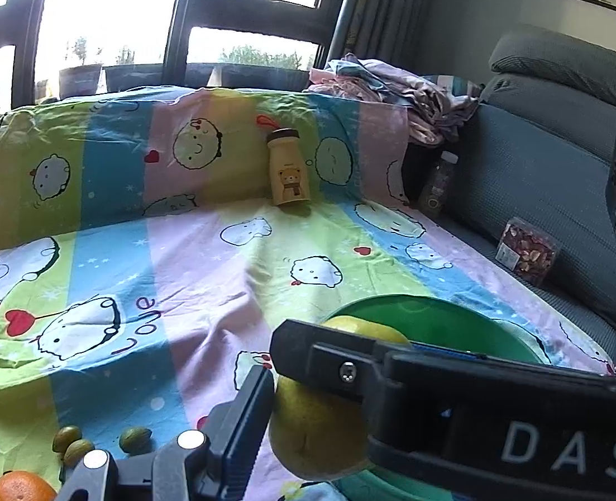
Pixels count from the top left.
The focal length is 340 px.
The real-world distance between point x=573, y=462 and point x=176, y=270 is approximately 42 cm.
The range from the camera to point x=128, y=368 is 25 cm.
Weighing point x=323, y=225 against point x=569, y=108 for camera distance, the nearer is point x=323, y=225.
From the lens, point x=534, y=151 is about 68 cm away.
The distance from the camera to point x=86, y=128 is 48 cm.
